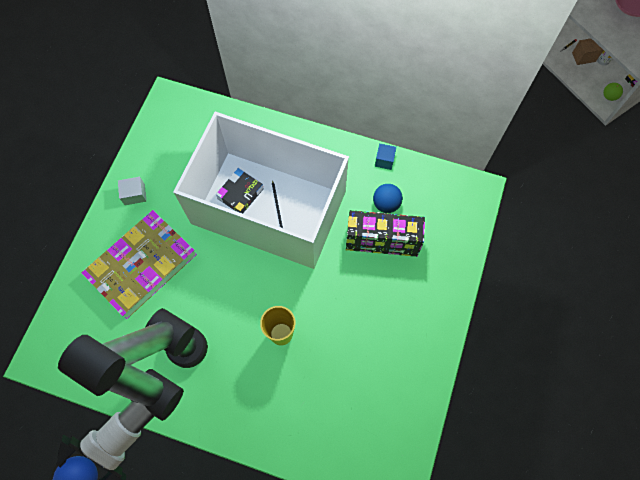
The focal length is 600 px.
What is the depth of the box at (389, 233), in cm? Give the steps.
Actual size ≈ 15.7 cm
Endpoints: (347, 230), (423, 237)
Size in the image = √((423 - 347)² + (237 - 230)²) = 76 px
Distance = focal length · actual size / size in the image = 600 · 15.7 / 76 = 123.9 cm
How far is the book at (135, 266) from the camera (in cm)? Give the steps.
Actual size ≈ 19.9 cm
Endpoints: (104, 295), (173, 231)
Size in the image = √((173 - 104)² + (295 - 231)²) = 94 px
Distance = focal length · actual size / size in the image = 600 · 19.9 / 94 = 127.0 cm
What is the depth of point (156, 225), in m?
1.32
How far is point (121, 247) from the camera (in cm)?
129.8
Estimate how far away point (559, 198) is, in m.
2.19
